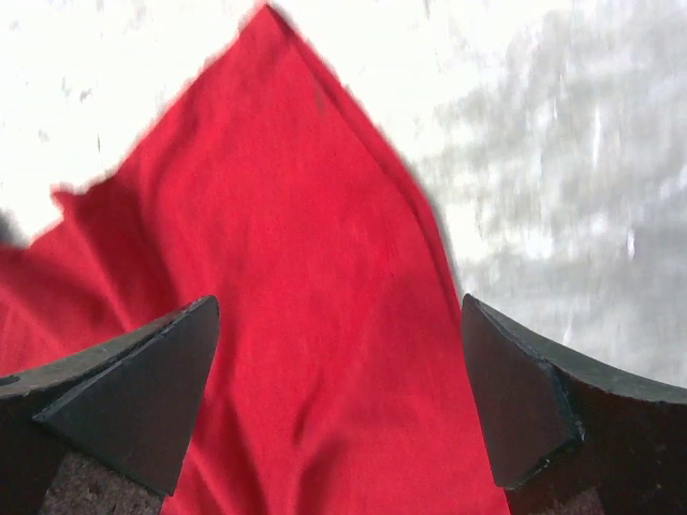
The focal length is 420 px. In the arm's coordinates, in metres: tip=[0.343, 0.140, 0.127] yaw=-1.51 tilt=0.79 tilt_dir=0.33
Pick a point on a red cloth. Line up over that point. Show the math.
Red cloth: at (265, 199)
Where the gripper would land: (395, 264)
Gap right in the picture ≈ -0.086 m
Gap up in the picture ≈ 0.040 m
Picture right, in the arm's axes = (cos(yaw), sin(yaw)) = (cos(-1.51), sin(-1.51)) = (0.061, -0.998)
Picture up, in the arm's axes = (-sin(yaw), cos(yaw)) = (0.998, 0.061)
Move = gap right × picture right + gap up × picture up = -0.086 × (0.061, -0.998) + 0.040 × (0.998, 0.061) = (0.035, 0.088) m
Goal = tip + move = (0.343, 0.140) + (0.035, 0.088) = (0.378, 0.228) m
Distance to move = √(0.035² + 0.088²) = 0.095 m
Lined up before moving (within 0.02 m)? 0.095 ≥ 0.02, so no
